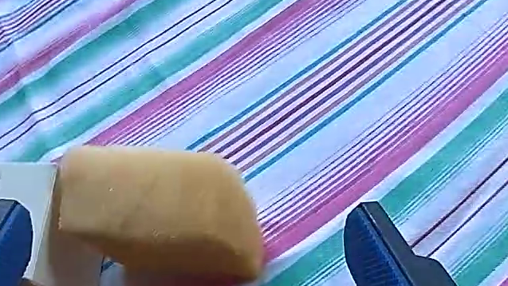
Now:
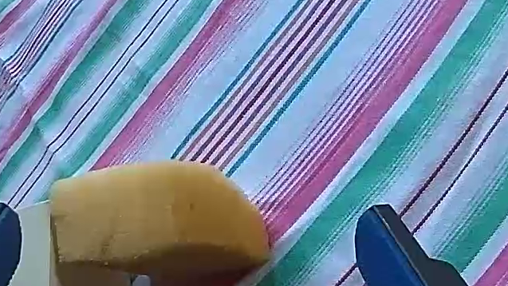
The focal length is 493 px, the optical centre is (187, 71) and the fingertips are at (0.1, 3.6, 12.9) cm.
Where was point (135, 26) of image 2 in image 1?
[156, 26]
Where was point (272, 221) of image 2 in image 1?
[270, 241]
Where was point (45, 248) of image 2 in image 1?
[42, 211]
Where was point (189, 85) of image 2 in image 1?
[205, 96]
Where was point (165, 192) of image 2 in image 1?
[204, 183]
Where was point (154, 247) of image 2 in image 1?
[182, 233]
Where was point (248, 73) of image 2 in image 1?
[269, 102]
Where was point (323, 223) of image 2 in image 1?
[320, 252]
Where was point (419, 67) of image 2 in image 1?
[430, 138]
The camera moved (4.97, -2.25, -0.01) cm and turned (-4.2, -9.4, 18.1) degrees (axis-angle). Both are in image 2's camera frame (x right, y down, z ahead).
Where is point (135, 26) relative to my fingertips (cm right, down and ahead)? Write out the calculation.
In image 1: (156, 26)
Lens distortion: small
Corrected for the turn = (156, 26) rotated by (4.2, 9.4, -18.1) degrees = (218, -11)
Disparity in x = 218 − 135 = 83 px
Pixels from centre = 218 − 187 = 31 px
Depth = (focal length × move right − pixels from centre × move ahead) / disparity = (493 × 4.97 − 31 × (-0.01)) / 83 = (2450.21 − (-0.31)) / 83 = 2450.52 / 83 = 29.5 cm
Right of the camera = (x − centre x) × depth / focal length = (135 − 187) × 29.5 / 493 = -3.1 cm
Down from the camera = (y − centre y) × depth / focal length = (26 − 71) × 29.5 / 493 = -2.7 cm
Offset = (right, down, depth) − fingertips = (-3.1, -2.7, 29.5) − (0.1, 3.6, 12.9) = (-3.2, -6.3, 16.6) cm
Between the fingers? no
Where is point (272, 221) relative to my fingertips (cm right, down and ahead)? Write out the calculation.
In image 1: (270, 241)
Lens distortion: small
Corrected for the turn = (270, 241) rotated by (4.2, 9.4, -18.1) degrees = (398, 162)
Disparity in x = 398 − 272 = 126 px
Pixels from centre = 398 − 187 = 211 px
Depth = (focal length × move right − pixels from centre × move ahead) / disparity = (493 × 4.97 − 211 × (-0.01)) / 126 = (2450.21 − (-2.11)) / 126 = 2452.32 / 126 = 19.5 cm
Right of the camera ≈ 3.5 cm
Down from the camera ≈ 6.2 cm
Offset = (right, down, depth) − fingertips = (3.5, 6.2, 19.5) − (0.1, 3.6, 12.9) = (3.4, 2.6, 6.6) cm
Between the fingers? no
